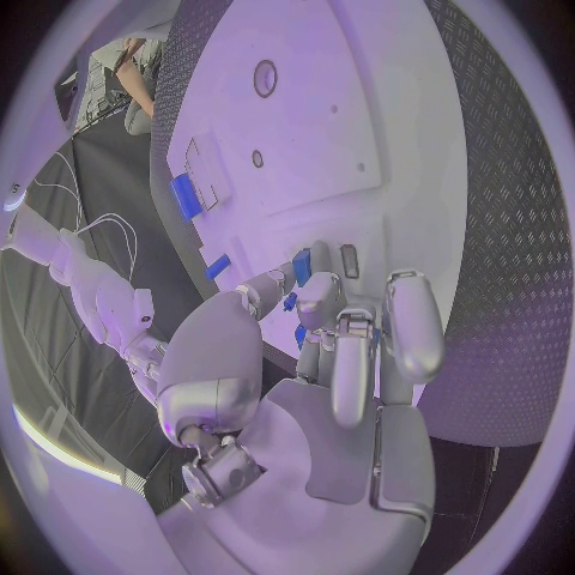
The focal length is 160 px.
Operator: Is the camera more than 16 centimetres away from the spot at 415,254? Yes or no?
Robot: No
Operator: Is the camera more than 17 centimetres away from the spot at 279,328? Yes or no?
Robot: Yes
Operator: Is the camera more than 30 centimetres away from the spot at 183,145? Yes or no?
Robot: No
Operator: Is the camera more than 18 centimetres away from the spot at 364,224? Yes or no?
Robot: No
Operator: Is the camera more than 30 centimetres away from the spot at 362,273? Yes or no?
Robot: No
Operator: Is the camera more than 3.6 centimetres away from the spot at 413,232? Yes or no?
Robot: Yes
